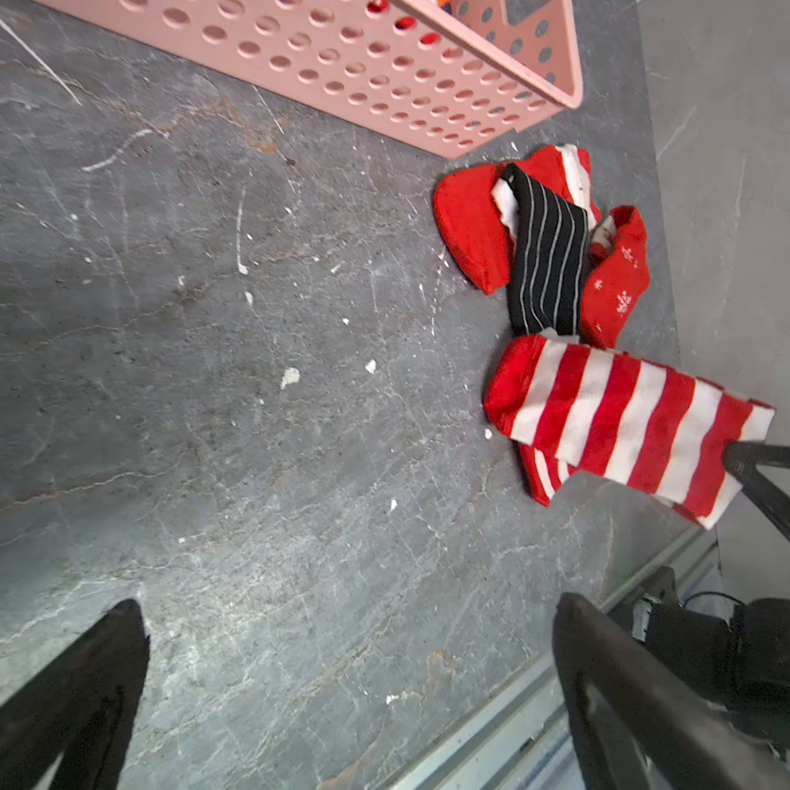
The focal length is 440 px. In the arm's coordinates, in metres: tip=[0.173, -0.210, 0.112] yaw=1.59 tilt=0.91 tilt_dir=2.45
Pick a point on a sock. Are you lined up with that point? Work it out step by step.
Sock: pixel (638, 423)
Going straight down, the gripper lands at: (184, 554)
Offset right in the image ~ 0.241 m
Offset up in the image ~ 0.053 m
Image right, in the arm's axes = (cos(yaw), sin(yaw)) = (cos(1.59), sin(1.59)) = (-0.019, 1.000)
Image up, in the arm's axes = (-sin(yaw), cos(yaw)) = (-1.000, -0.019)
Move = offset right * image right + offset up * image up = 0.241 * (-0.019, 1.000) + 0.053 * (-1.000, -0.019) = (-0.058, 0.240) m
Goal = tip + move = (0.173, -0.210) + (-0.058, 0.240) = (0.115, 0.030) m
Length of the move = sqrt((-0.058)**2 + 0.240**2) = 0.247 m
Lined up (within 0.02 m)? 0.247 >= 0.02, so no
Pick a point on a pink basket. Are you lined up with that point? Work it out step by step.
Pink basket: pixel (411, 72)
Going straight down, the gripper lands at: (184, 554)
Offset right in the image ~ 0.071 m
Offset up in the image ~ 0.200 m
Image right, in the arm's axes = (cos(yaw), sin(yaw)) = (cos(1.59), sin(1.59)) = (-0.019, 1.000)
Image up, in the arm's axes = (-sin(yaw), cos(yaw)) = (-1.000, -0.019)
Move = offset right * image right + offset up * image up = 0.071 * (-0.019, 1.000) + 0.200 * (-1.000, -0.019) = (-0.201, 0.067) m
Goal = tip + move = (0.173, -0.210) + (-0.201, 0.067) = (-0.028, -0.143) m
Length of the move = sqrt((-0.201)**2 + 0.067**2) = 0.212 m
Lined up (within 0.02 m)? 0.212 >= 0.02, so no
